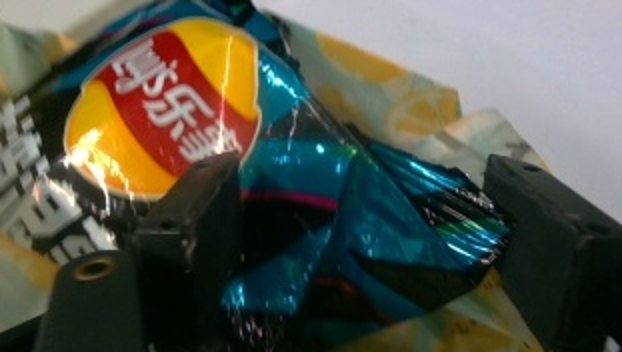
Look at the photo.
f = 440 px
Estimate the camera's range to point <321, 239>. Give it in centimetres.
8.3 cm.
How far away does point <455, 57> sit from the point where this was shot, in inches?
8.0 in.
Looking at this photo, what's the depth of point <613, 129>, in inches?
6.7 in.
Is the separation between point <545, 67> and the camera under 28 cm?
Yes.
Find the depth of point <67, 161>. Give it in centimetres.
11.7 cm.
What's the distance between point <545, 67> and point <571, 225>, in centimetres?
14.7 cm.
